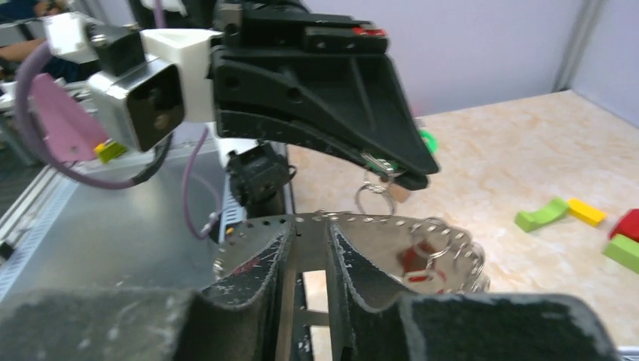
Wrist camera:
Q1. The surface at <132, 238> and the surface at <17, 226>: distance, in centimetres? Tell me briefly.
A1. 26.7 cm or so.

Q2. How far is the surface at <493, 214> from me, looking through this camera, in centimetres? Answer in a sentence.
A2. I'd say 52.7 cm.

Q3. What's the as-the-crow-flies distance from the surface at <588, 17> to the surface at <419, 211>, in centimetres? Tell me briefly.
A3. Straight line: 62.8 cm.

